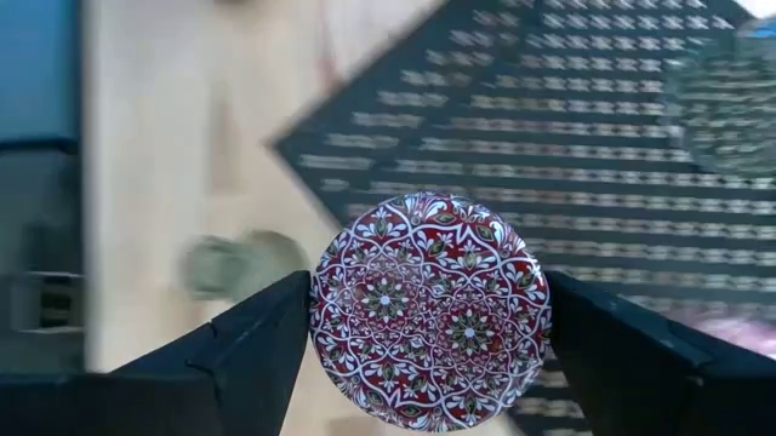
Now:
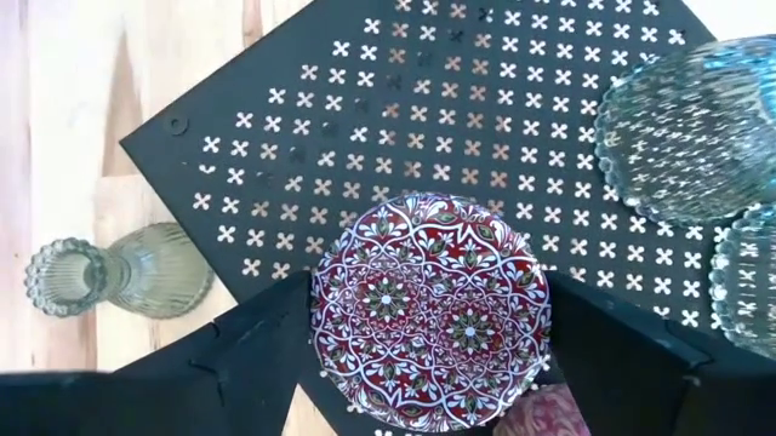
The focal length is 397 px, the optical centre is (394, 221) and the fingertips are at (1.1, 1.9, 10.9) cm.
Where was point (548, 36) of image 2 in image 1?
[612, 34]
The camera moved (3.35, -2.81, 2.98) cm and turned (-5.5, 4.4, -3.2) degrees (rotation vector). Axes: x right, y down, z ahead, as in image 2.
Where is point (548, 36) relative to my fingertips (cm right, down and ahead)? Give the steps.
Same point in image 1: (612, 34)
Lens distortion: small
Without the rotation = (612, 34) rotated by (5.5, -4.4, 3.2) degrees = (594, 6)
Parallax in x = 594 - 548 = 46 px
Pixels from centre = 594 - 394 = 200 px
Depth = (focal length × move right - pixels from centre × move ahead) / parallax = (397 × 3.35 - 200 × 2.98) / 46 = (1329.95 - 596) / 46 = 733.95 / 46 = 16.0 cm
Right of the camera = (x - centre x) × depth / focal length = (548 - 394) × 16.0 / 397 = 6.2 cm
Down from the camera = (y - centre y) × depth / focal length = (36 - 221) × 16.0 / 397 = -7.5 cm
Offset = (right, down, depth) - fingertips = (6.2, -7.5, 16.0) - (1.1, 1.9, 10.9) = (5.1, -9.4, 5.1) cm
Is that point where the fingertips would close? no
